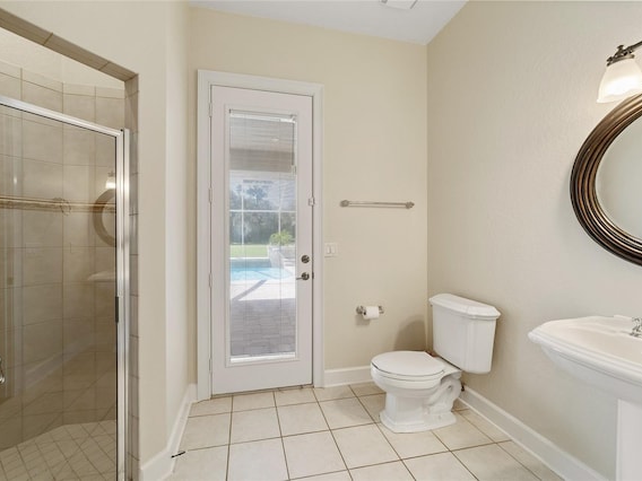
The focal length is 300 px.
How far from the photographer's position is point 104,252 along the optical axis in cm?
135

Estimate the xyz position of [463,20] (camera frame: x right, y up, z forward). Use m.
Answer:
(0.97, 1.51, 2.13)

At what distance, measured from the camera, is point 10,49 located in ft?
4.54

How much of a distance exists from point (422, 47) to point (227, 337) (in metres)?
2.74

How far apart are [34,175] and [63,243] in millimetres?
312

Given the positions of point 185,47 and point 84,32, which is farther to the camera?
point 185,47

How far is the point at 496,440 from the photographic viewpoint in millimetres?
1765

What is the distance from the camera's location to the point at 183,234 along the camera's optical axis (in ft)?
6.29

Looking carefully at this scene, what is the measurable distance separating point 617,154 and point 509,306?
2.97 feet

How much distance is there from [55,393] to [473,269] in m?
2.40

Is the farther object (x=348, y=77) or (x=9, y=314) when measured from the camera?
(x=348, y=77)

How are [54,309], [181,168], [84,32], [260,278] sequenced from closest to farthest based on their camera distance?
[84,32] → [54,309] → [181,168] → [260,278]

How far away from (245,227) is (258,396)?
1.22 m

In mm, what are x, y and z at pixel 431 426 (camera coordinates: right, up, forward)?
(658, -1121, 1862)

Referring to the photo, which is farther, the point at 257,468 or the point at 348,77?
the point at 348,77

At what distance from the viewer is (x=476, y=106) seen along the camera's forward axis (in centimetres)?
203

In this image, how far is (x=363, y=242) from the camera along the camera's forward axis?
2.39 meters

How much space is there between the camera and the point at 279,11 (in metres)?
2.12

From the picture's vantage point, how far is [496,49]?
1.89 meters

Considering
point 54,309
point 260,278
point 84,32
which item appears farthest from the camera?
point 260,278

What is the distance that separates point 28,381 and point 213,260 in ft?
3.58

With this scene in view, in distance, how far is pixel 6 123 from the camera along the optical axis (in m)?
1.13

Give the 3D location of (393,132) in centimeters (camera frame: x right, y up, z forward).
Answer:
(57, 86, 245)
